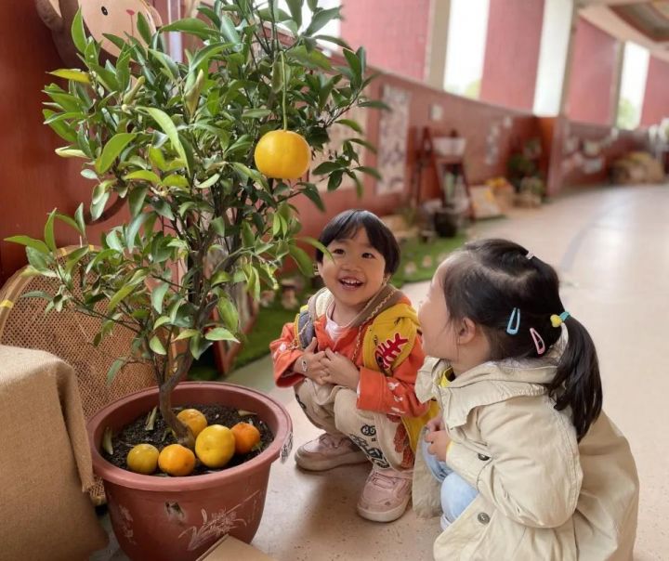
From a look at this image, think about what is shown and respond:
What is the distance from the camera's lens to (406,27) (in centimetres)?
514

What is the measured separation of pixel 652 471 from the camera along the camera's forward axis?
162 cm

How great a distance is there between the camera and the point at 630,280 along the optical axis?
12.5 ft

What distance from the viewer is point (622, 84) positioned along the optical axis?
37.2 feet

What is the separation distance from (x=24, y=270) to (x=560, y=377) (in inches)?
40.5

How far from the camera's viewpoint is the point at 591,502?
1.08m

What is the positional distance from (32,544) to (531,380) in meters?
0.91

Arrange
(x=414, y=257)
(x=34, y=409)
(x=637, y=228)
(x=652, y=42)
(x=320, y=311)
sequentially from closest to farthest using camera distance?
(x=34, y=409) < (x=320, y=311) < (x=414, y=257) < (x=637, y=228) < (x=652, y=42)

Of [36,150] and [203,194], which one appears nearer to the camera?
[203,194]

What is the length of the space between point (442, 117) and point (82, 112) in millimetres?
4852

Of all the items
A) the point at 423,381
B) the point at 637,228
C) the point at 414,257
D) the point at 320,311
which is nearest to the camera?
the point at 423,381

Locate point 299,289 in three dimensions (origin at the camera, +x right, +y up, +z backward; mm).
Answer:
(-187, -47, -3107)

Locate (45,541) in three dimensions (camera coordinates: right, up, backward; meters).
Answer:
(-0.51, -0.46, -1.02)

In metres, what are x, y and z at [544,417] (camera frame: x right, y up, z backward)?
(0.36, -0.24, -1.00)

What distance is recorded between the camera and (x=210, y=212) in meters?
0.99

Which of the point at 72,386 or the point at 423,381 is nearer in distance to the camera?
the point at 72,386

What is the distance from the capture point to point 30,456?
96 centimetres

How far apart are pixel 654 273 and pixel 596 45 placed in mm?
7207

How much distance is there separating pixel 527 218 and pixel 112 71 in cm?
577

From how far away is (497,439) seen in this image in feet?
3.34

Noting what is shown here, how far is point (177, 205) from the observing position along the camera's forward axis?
0.97m

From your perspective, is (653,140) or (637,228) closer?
(637,228)

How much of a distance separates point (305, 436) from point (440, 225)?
345cm
